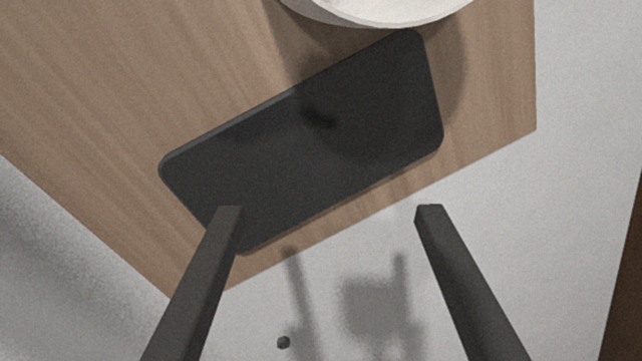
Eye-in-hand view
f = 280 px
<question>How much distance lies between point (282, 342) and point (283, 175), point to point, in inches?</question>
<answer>5.9</answer>
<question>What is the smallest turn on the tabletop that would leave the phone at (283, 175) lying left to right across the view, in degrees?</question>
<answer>25</answer>
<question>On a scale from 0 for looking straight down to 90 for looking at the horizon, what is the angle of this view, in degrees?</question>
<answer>29</answer>
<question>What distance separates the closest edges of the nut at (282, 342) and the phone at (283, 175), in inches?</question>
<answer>4.0</answer>
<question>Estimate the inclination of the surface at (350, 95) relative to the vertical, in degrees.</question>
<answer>90</answer>
